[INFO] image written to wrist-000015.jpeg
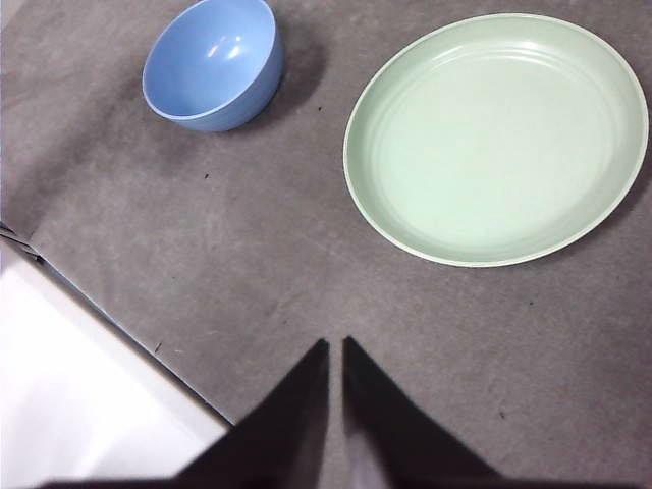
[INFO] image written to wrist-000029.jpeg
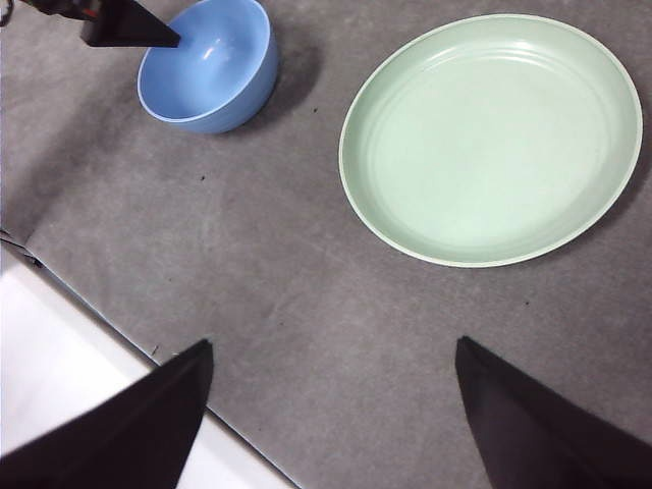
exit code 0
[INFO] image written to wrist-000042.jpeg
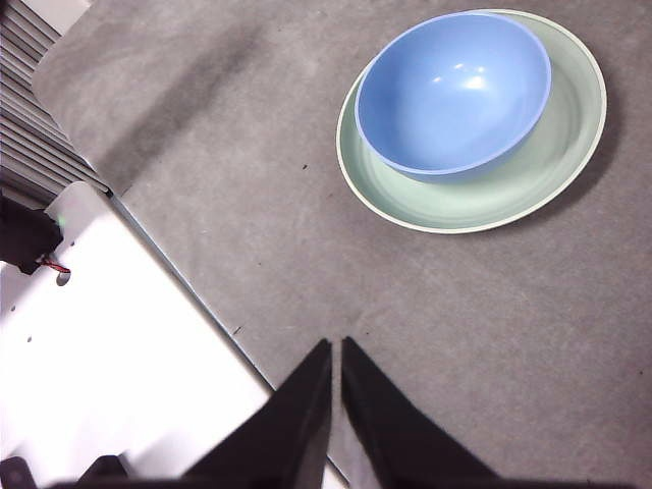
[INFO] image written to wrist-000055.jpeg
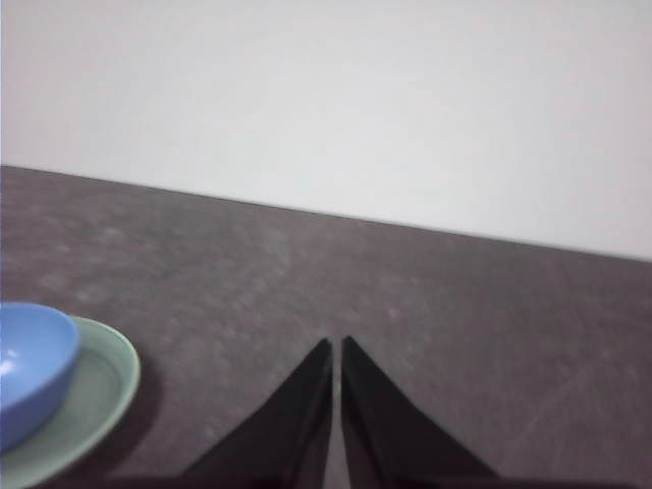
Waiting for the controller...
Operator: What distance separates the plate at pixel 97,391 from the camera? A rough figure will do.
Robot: 35 centimeters
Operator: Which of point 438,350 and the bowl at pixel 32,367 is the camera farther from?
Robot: point 438,350
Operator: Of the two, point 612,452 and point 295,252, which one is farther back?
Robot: point 295,252
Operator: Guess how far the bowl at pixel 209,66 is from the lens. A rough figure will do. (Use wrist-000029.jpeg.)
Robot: 47 centimeters
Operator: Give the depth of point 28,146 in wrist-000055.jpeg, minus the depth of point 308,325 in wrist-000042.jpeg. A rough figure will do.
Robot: 49 centimeters
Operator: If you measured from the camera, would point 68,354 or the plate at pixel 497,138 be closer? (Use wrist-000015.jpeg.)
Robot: the plate at pixel 497,138
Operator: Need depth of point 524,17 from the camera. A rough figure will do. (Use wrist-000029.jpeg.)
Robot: 35 centimeters
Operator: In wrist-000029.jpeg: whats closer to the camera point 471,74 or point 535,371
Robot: point 535,371
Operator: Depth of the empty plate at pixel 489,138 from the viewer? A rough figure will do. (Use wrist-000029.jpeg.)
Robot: 34 centimeters
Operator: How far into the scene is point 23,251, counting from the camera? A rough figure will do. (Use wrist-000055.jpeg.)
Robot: 58 centimeters
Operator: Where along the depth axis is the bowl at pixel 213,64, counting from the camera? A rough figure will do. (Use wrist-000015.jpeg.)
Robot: 47 centimeters
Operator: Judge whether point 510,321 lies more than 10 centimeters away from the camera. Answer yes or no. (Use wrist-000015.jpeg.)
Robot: yes
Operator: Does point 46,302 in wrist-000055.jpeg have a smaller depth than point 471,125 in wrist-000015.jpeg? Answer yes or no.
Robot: no
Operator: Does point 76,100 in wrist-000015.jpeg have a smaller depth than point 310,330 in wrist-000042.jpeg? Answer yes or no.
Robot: no
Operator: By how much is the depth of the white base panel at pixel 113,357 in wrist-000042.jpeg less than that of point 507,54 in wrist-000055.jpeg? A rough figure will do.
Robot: 21 centimeters
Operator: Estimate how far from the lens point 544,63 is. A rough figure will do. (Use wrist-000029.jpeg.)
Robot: 35 centimeters
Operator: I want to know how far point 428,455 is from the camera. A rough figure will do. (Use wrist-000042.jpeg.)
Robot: 7 centimeters
